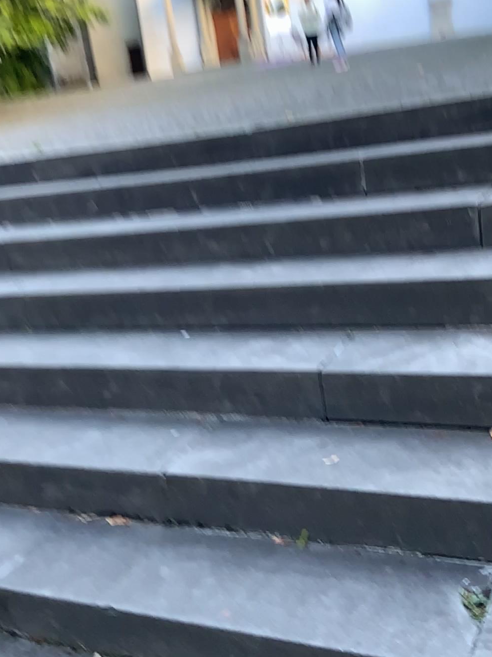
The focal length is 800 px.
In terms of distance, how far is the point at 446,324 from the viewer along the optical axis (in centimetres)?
219

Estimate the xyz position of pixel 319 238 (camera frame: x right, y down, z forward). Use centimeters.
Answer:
(25, -30, 265)

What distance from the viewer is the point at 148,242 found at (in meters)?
2.97

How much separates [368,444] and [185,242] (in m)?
1.23

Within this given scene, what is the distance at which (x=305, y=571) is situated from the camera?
174 cm

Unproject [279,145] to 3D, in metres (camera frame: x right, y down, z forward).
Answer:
(0.13, -0.75, 3.22)

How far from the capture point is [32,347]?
8.69ft

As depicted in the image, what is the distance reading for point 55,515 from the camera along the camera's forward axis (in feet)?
7.13

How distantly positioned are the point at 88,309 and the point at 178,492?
95cm

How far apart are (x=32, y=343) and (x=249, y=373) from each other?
2.78 feet

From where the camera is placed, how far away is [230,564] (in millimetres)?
1812

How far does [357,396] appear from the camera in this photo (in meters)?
2.09

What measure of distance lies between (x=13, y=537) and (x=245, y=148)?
6.11ft

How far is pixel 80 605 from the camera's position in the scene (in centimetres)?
182

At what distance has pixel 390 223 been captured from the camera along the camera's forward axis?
2.59 m

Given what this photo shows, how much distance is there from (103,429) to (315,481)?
0.72 m

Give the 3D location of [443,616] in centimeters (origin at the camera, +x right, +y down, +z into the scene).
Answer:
(37, 55, 153)

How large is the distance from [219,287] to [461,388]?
0.94m
